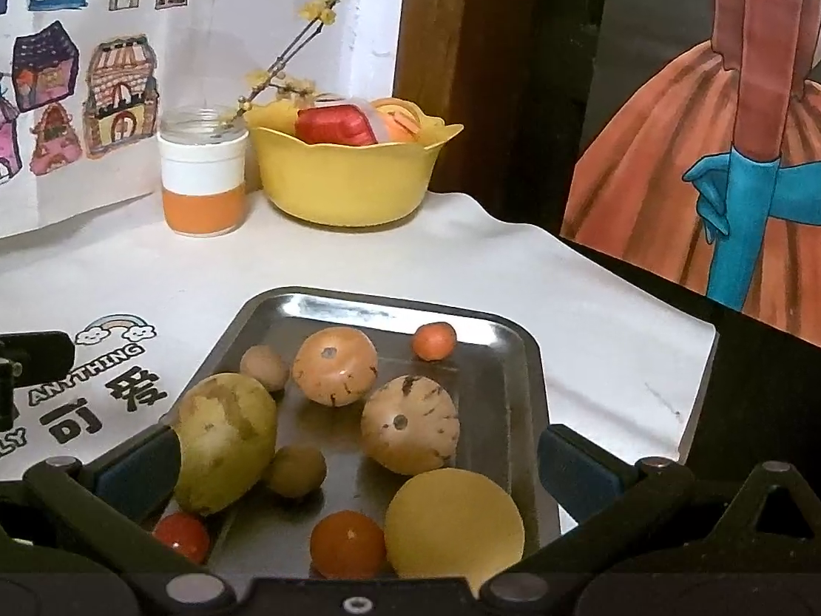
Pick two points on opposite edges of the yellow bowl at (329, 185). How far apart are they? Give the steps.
True span ≈ 16.9 cm
Edges: (258, 165), (436, 161)
Span in the image = √((436 − 258)² + (165 − 161)²) = 178 px
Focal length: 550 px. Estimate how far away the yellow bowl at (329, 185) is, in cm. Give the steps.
Depth = focal length × true span ÷ span in the image = 550 × 16.9 ÷ 178 = 52.2 cm
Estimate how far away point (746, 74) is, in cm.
54.9
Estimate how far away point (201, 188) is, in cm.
47.5
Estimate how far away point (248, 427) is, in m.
0.244
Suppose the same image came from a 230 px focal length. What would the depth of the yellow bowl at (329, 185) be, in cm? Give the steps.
Depth = focal length × true span ÷ span in the image = 230 × 16.9 ÷ 178 = 21.8 cm
